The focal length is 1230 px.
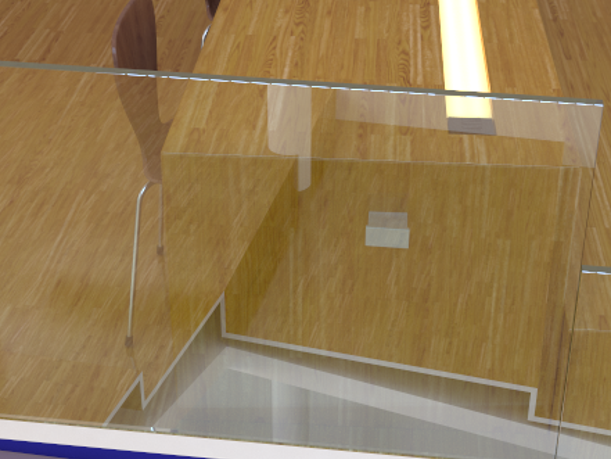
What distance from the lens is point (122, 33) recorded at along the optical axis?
256cm

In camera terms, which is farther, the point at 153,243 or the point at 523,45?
the point at 523,45

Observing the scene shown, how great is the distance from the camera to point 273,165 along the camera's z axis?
2154 millimetres

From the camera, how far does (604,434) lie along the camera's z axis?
2.33m

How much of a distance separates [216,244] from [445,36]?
883 mm

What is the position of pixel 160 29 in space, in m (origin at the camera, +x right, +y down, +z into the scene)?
(-0.53, -0.72, 4.53)

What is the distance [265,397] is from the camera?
2402 mm

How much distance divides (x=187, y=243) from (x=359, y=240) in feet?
1.04

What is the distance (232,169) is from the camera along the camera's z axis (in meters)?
2.17

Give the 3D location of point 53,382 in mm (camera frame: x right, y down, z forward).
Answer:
(-502, 304, 2460)

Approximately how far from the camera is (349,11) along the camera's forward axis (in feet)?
9.50

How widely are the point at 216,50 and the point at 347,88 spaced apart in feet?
2.22

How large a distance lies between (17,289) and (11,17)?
8.18 ft

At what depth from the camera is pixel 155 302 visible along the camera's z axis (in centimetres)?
233

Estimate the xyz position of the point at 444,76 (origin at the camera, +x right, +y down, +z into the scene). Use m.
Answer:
(0.29, -0.32, 2.55)

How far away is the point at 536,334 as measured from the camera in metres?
2.24

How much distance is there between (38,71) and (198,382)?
678 millimetres

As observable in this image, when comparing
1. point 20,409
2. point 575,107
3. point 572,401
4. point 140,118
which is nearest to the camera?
point 575,107

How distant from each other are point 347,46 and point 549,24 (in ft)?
4.14

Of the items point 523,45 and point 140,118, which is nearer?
point 140,118

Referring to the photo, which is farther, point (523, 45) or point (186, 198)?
point (523, 45)

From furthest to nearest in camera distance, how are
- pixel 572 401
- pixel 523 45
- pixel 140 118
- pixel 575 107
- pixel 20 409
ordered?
pixel 523 45
pixel 20 409
pixel 572 401
pixel 140 118
pixel 575 107

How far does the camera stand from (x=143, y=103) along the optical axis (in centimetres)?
213
